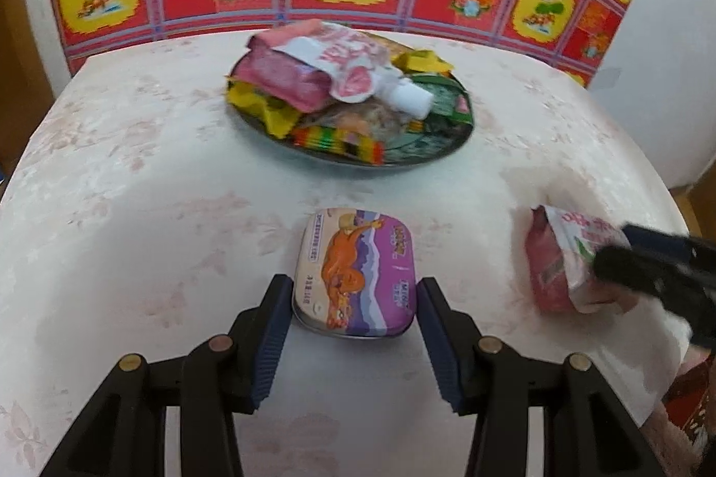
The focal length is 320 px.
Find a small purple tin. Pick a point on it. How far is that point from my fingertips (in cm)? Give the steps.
Where the fingertips would meet: pixel (351, 283), depth ≈ 13.1 cm
Small purple tin: pixel (355, 272), depth ≈ 12.0 cm
Forward = object depth - fingertip depth = 12.0 - 13.1 = -1.1 cm
Right of the fingertips ≈ 0.2 cm
Down from the fingertips ≈ -0.7 cm
Straight-line distance = √(forward² + right² + down²) = √((-1.1)² + 0.2² + (-0.7)²) = 1.3 cm
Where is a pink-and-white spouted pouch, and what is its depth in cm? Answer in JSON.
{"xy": [334, 67], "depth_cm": 13.4}
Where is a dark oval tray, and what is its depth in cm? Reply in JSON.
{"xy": [431, 159], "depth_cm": 16.9}
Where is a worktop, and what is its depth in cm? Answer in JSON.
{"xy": [123, 180], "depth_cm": 15.1}
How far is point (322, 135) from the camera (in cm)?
16.2
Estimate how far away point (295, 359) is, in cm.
11.4
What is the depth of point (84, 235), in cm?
12.5
